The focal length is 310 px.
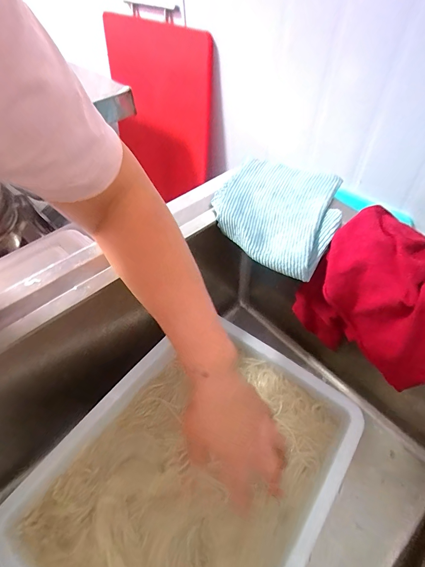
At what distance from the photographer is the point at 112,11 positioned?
79.9 cm

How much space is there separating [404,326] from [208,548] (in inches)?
12.30

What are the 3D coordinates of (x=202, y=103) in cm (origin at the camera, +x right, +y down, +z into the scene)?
(-2.4, -43.4, 75.5)

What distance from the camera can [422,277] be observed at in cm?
32.1

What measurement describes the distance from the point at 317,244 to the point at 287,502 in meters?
0.29

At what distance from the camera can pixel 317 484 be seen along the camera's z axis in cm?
36.0

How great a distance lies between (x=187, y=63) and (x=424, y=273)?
0.69 metres

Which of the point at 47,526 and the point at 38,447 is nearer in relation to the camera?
the point at 47,526

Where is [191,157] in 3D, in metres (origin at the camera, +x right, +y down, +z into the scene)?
(-0.060, -0.353, 0.875)

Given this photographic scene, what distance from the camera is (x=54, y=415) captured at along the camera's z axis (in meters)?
0.50

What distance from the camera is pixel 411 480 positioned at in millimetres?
428

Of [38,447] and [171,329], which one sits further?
[38,447]

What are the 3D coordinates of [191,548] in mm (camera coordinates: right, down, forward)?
(-22, 278, 328)

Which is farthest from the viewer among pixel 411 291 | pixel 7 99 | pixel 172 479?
pixel 172 479

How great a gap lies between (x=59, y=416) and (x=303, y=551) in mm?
392

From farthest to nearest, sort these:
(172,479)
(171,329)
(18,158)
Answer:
(172,479)
(171,329)
(18,158)

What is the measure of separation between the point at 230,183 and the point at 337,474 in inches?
15.42

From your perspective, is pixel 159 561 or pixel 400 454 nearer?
pixel 159 561

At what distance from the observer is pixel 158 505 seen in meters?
0.36

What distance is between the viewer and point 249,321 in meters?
0.61

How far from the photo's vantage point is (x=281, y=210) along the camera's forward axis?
1.354 feet

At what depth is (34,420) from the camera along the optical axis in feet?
1.60

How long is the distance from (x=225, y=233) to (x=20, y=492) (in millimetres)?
388
